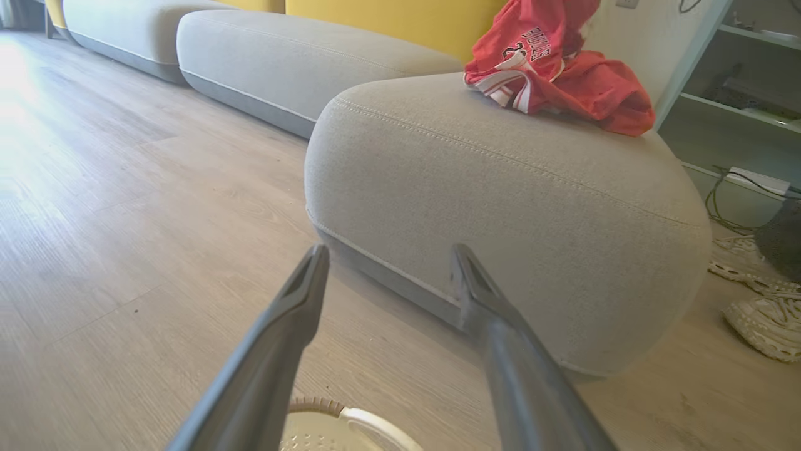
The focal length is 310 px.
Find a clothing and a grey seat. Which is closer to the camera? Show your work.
Clothing: pixel (563, 75), depth ~ 41.2 cm
Grey seat: pixel (501, 207), depth ~ 36.7 cm
Comparison: 36.7 < 41.2
Closer: grey seat
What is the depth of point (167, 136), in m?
1.004
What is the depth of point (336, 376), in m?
0.453
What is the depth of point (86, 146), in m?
0.872
